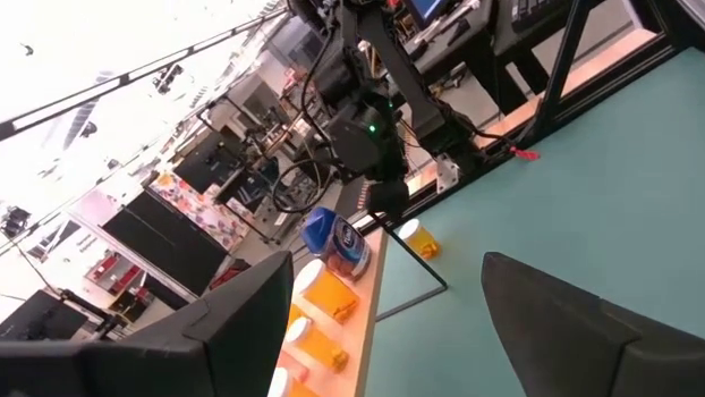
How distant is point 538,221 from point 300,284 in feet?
1.127

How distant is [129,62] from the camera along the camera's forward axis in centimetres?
341.8

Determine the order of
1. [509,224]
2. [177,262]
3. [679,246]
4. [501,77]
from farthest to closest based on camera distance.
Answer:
1. [177,262]
2. [501,77]
3. [509,224]
4. [679,246]

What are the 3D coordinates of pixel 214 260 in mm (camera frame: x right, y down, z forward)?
(-1416, 636, 3773)

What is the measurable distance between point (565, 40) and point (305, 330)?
1.830 ft

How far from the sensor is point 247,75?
4.449m

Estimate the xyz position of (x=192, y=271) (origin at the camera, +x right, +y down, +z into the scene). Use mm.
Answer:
(-1584, 723, 3619)

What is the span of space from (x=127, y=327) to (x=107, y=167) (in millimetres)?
1815

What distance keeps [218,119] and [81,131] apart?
52.60 inches

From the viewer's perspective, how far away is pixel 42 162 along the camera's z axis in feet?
11.590

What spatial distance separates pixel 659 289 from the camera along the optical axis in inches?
13.40

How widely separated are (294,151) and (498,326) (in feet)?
14.325

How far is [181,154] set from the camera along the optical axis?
13.451 ft

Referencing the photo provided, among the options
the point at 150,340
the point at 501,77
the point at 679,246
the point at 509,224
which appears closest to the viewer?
the point at 150,340

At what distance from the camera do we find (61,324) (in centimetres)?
257.7

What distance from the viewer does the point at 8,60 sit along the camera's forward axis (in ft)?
8.618

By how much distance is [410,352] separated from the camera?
516 millimetres

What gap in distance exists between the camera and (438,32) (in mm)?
1135

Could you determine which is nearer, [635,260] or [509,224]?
[635,260]

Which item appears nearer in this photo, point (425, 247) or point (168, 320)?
point (168, 320)

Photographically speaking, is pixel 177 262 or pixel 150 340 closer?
pixel 150 340

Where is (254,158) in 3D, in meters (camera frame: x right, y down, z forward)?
(-1.134, -0.465, 4.267)

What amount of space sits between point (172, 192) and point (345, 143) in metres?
3.962
